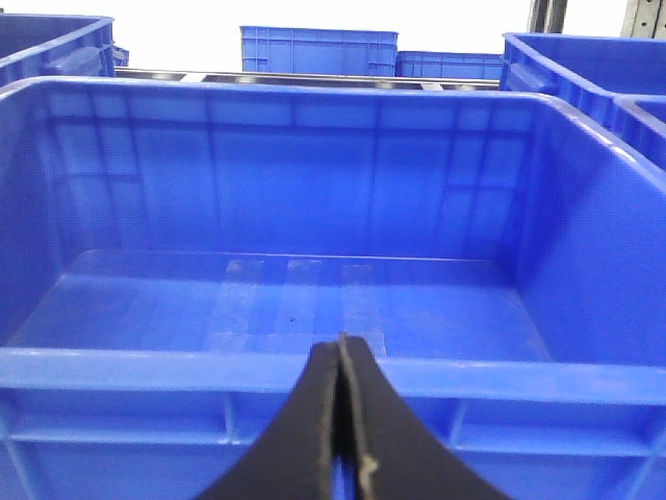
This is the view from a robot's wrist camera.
Depth reading at the box at pixel x=135, y=370?
about 6.6 in
What's the distance to point x=544, y=433 from the camera position?
about 7.3 in
please estimate depth for point x=16, y=201
about 14.4 in
Give me the depth of point x=228, y=292.
about 16.3 in
For the log: distance between point x=228, y=292 and the box at pixel x=135, y=370?
about 9.8 in
